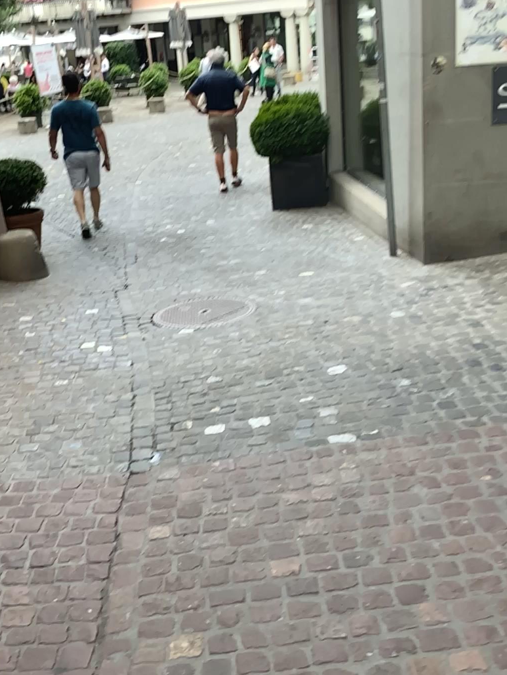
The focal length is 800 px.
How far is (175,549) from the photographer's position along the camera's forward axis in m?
2.86

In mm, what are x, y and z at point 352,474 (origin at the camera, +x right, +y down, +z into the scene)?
(393, 548, 3245)

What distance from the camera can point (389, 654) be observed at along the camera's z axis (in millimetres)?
2251

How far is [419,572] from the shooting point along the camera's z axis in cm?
259

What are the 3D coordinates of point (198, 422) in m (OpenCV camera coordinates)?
(-0.27, 0.41, 3.89)

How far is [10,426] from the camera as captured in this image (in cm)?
395

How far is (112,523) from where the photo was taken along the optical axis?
10.0ft

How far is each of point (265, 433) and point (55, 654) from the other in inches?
60.6

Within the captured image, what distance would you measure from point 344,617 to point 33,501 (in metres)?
1.43

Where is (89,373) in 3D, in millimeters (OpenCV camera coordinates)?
(-932, 206, 4541)

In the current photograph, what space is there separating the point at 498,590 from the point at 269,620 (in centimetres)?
69

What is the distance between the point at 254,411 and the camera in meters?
3.94

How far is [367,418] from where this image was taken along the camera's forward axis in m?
3.72

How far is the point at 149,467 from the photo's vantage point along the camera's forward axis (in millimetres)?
3509

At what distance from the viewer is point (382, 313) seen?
4.90 metres
